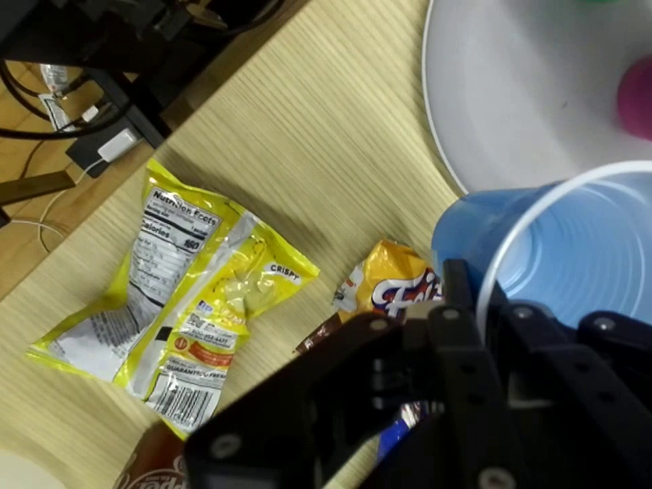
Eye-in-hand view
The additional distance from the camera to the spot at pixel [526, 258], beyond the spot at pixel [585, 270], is thirty-six millimetres.
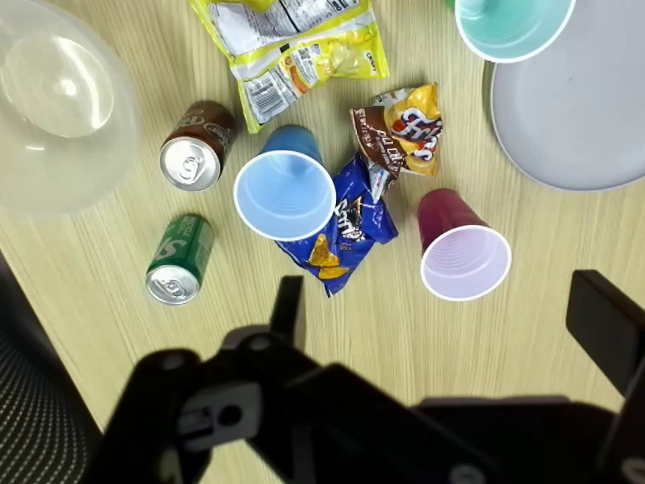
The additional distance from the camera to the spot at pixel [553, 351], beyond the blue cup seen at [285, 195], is one hundred ninety-nine millimetres.
